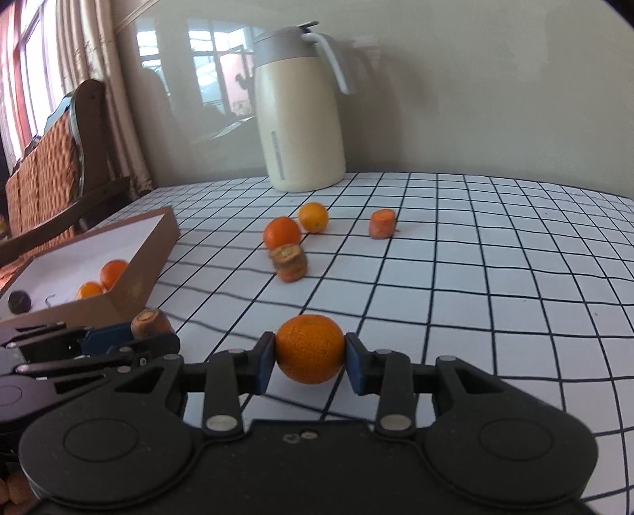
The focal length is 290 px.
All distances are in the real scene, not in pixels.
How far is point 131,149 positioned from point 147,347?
78.9 centimetres

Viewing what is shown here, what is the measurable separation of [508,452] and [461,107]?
527 mm

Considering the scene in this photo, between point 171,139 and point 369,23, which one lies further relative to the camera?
point 171,139

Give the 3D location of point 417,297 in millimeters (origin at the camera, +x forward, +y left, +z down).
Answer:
(218, -82, 21)

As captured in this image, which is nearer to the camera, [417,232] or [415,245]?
[415,245]

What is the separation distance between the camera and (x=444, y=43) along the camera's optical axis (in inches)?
13.71

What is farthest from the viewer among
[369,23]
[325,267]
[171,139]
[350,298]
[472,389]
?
[171,139]

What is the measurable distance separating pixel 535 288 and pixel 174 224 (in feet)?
1.417

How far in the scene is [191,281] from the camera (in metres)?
0.291

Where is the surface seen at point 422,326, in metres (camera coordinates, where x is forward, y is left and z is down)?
(0.192, -0.077, 0.039)

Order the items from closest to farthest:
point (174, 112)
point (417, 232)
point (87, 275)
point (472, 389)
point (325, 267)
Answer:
point (472, 389), point (325, 267), point (417, 232), point (87, 275), point (174, 112)

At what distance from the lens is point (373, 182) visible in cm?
45.4

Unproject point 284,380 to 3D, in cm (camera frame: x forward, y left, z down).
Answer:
(17.4, 1.7, 6.8)

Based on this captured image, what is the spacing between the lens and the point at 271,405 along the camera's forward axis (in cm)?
16.0

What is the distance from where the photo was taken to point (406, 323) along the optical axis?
197 millimetres

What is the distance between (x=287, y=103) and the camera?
38.7 centimetres

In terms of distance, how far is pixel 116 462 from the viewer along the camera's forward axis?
37mm

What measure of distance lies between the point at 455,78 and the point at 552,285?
0.387m

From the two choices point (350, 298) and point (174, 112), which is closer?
point (350, 298)

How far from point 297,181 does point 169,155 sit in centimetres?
48.1

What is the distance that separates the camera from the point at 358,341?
12.2 centimetres

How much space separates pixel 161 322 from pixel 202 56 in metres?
0.636

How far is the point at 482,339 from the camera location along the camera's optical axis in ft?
0.556
